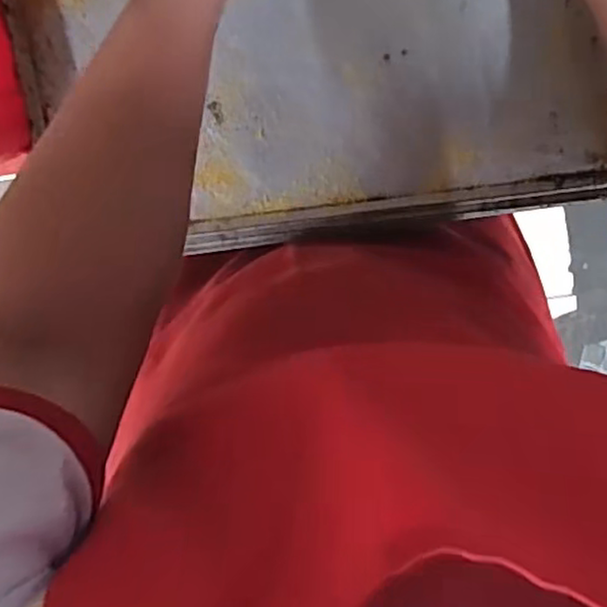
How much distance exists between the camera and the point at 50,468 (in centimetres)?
26.5

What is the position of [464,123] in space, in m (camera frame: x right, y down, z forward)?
(0.121, -0.137, 0.465)

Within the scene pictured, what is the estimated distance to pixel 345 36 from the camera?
0.45 meters

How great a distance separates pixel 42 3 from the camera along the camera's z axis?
46.9 centimetres

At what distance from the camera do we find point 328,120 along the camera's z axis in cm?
47.9

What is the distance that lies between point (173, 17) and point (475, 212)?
0.883 ft

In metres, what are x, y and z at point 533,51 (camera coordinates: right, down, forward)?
(0.167, -0.184, 0.437)

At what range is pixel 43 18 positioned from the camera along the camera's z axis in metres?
0.47

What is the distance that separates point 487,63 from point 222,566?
0.38 meters

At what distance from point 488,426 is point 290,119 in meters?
0.32

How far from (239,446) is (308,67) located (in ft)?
1.01

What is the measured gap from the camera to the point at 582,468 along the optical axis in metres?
0.22

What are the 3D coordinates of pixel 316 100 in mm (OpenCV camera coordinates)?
(11, -156, 474)

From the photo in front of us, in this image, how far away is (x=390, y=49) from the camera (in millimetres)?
452

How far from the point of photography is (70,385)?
29.9 cm

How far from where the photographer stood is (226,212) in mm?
515

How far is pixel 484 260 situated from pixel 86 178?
0.32 meters
